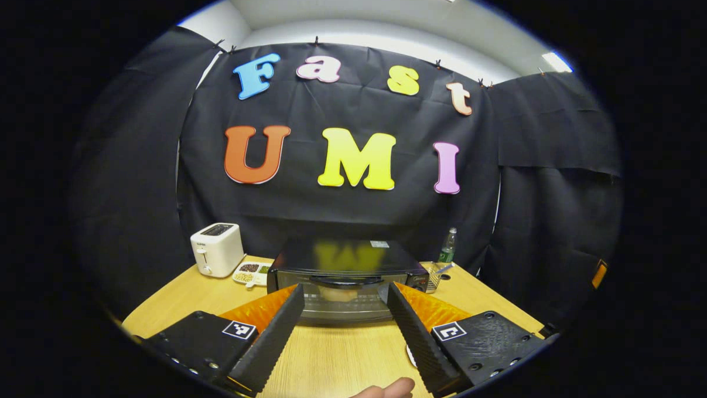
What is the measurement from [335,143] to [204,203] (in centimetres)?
63.9

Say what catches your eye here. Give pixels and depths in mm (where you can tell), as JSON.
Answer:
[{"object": "bottle", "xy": [447, 249], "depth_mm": 595}, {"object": "table", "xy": [335, 357]}, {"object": "small snack dish", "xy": [250, 274], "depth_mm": 460}]

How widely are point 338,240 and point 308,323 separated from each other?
25.7 cm

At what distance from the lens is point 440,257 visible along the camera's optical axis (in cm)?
61.2

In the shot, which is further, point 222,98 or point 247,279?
point 222,98

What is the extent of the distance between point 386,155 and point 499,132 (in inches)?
30.02

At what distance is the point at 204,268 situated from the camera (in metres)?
0.382

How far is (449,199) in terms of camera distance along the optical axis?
2.640 feet

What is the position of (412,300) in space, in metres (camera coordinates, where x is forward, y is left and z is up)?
(0.107, -0.041, -0.079)

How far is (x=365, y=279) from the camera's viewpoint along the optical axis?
0.958ft

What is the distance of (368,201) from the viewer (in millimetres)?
754

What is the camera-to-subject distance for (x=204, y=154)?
1.935 feet

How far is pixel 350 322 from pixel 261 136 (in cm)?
79.0

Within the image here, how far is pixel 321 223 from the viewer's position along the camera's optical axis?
28.59 inches

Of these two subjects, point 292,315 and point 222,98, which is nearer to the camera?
point 292,315

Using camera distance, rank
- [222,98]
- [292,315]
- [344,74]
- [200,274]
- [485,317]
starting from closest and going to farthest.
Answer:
1. [485,317]
2. [292,315]
3. [200,274]
4. [222,98]
5. [344,74]

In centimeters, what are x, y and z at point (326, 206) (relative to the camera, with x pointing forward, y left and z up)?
(72.8, 10.6, -3.1)

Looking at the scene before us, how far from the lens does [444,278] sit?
0.547 meters
